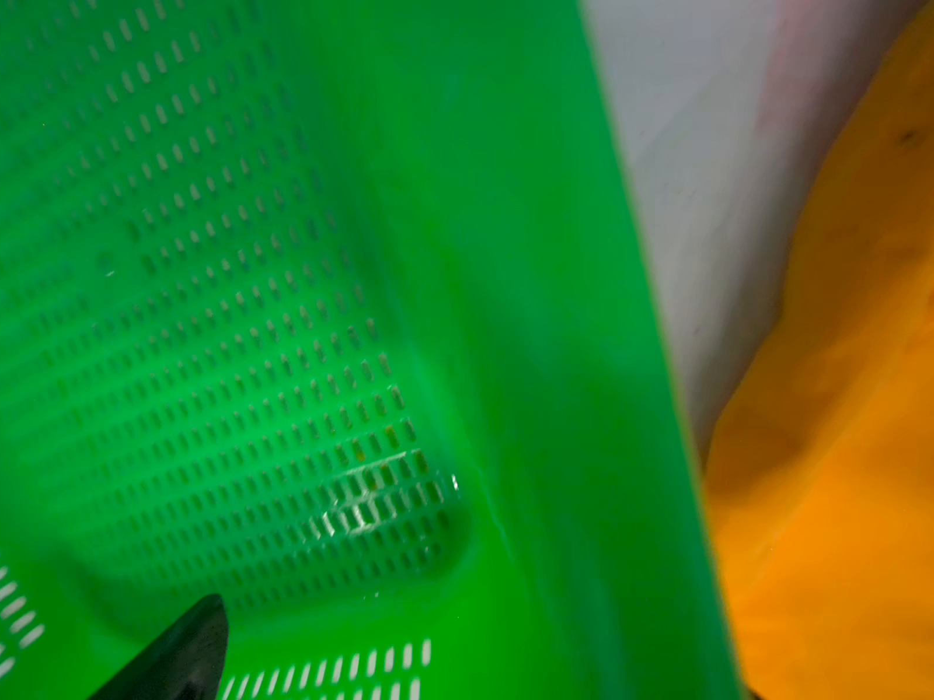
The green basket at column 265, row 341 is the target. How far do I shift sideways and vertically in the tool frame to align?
Go 5.4 cm left and 3.4 cm up.
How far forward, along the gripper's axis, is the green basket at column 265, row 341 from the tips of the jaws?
7.2 cm forward.
